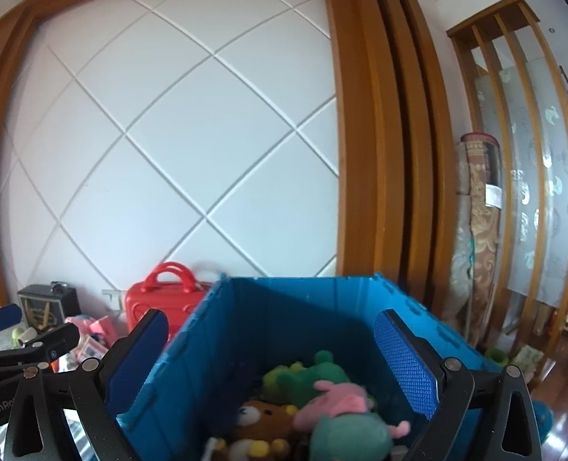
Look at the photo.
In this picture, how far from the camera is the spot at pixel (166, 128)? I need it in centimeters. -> Roughly 70.7 cm
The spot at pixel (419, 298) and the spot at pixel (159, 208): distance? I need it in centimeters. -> Roughly 96.7 cm
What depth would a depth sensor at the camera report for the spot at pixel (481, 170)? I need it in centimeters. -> Roughly 80.9 cm
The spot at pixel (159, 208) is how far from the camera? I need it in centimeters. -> Roughly 73.3 cm
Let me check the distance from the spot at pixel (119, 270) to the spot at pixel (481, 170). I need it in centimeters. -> Roughly 147.5 cm
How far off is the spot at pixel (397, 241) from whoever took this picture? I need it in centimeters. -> Roughly 75.2 cm
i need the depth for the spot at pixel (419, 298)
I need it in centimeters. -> Roughly 81.1 cm
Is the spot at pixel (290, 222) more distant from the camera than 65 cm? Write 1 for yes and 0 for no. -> 1
